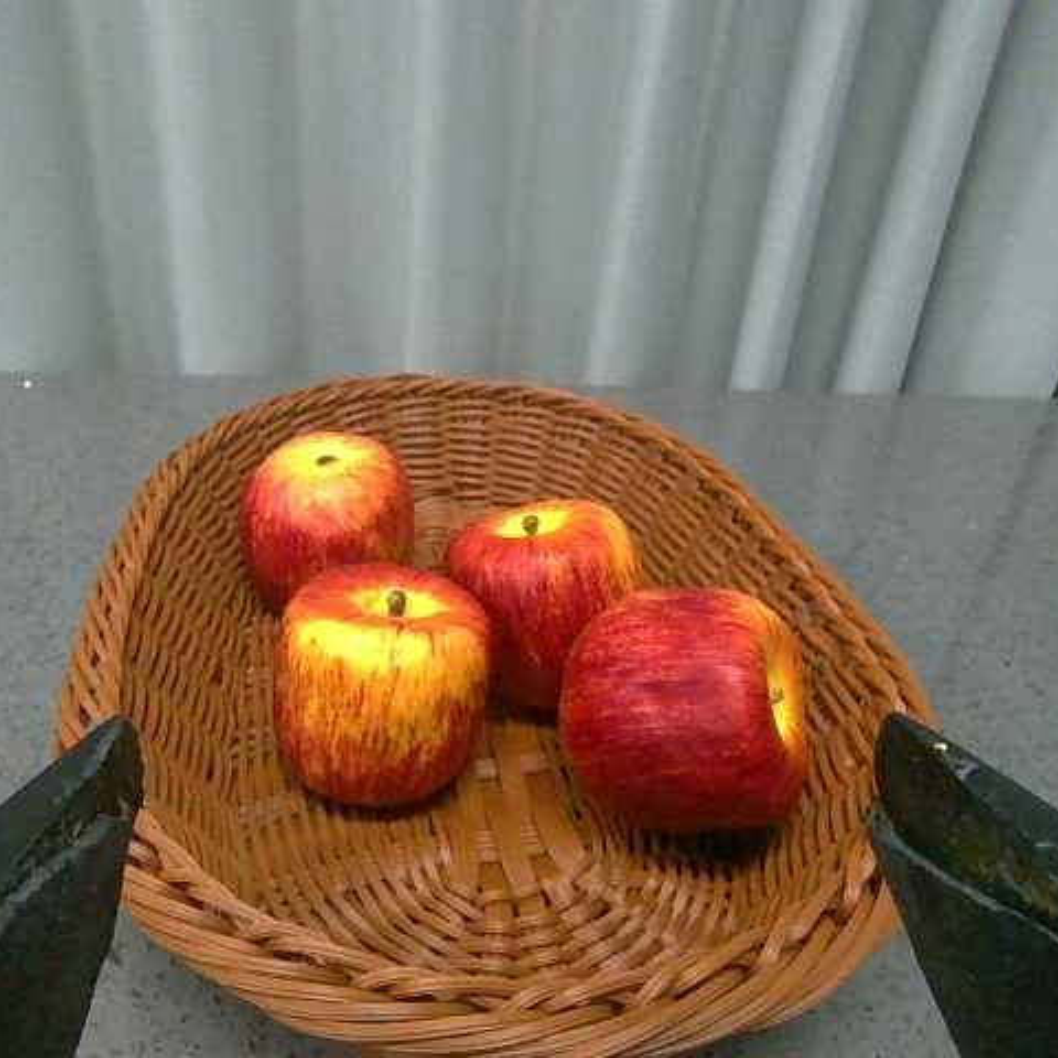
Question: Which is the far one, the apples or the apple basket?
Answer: the apple basket

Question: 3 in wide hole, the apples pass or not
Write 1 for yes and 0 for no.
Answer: 1

